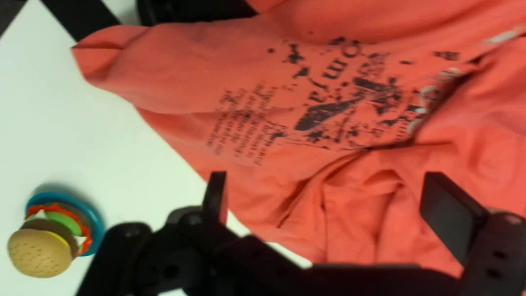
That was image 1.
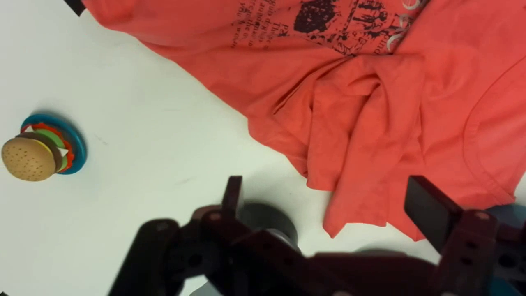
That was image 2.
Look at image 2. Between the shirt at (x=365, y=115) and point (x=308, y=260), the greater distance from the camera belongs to the shirt at (x=365, y=115).
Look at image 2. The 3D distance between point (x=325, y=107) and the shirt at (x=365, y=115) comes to 4.6 cm.
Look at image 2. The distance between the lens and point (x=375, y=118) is 33.3 cm.
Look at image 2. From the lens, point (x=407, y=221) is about 39.3 cm away.
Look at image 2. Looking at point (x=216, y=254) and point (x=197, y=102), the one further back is point (x=197, y=102).
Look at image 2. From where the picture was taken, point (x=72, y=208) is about 49.9 cm away.
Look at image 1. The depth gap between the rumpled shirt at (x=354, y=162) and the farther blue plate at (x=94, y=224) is 9.5 cm.
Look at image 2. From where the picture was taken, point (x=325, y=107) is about 35.0 cm away.
